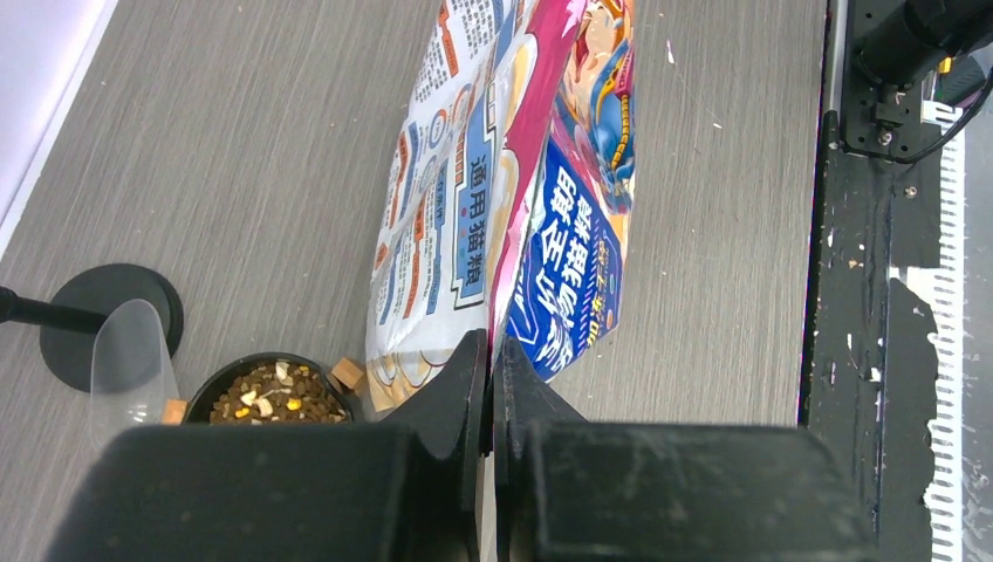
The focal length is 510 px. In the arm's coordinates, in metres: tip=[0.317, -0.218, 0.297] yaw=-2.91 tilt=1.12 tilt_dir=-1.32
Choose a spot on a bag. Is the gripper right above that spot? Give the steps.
Bag: pixel (501, 246)
Going straight down, the gripper lands at: (500, 388)
Error right in the image ≈ 0.005 m
Error up in the image ≈ 0.022 m
Image right, in the arm's axes = (cos(yaw), sin(yaw)) = (cos(-2.91), sin(-2.91)) = (-0.973, -0.230)
Image up, in the arm's axes = (-sin(yaw), cos(yaw)) = (0.230, -0.973)
Move = error right × image right + error up × image up = 0.005 × (-0.973, -0.230) + 0.022 × (0.230, -0.973) = (0.000, -0.023) m
Goal = tip + move = (0.317, -0.218) + (0.000, -0.023) = (0.317, -0.241) m
Length of the move = √(0.000² + (-0.023)²) = 0.023 m
Lined up (within 0.02 m)? 0.023 ≥ 0.02, so no
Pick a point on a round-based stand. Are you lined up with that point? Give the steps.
Round-based stand: pixel (115, 283)
Going straight down, the gripper lands at: (500, 388)
Error right in the image ≈ -0.324 m
Error up in the image ≈ 0.084 m
Image right, in the arm's axes = (cos(yaw), sin(yaw)) = (cos(-2.91), sin(-2.91)) = (-0.973, -0.230)
Image up, in the arm's axes = (-sin(yaw), cos(yaw)) = (0.230, -0.973)
Move = error right × image right + error up × image up = -0.324 × (-0.973, -0.230) + 0.084 × (0.230, -0.973) = (0.335, -0.007) m
Goal = tip + move = (0.317, -0.218) + (0.335, -0.007) = (0.652, -0.225) m
Length of the move = √(0.335² + (-0.007)²) = 0.335 m
Lined up (within 0.02 m)? 0.335 ≥ 0.02, so no
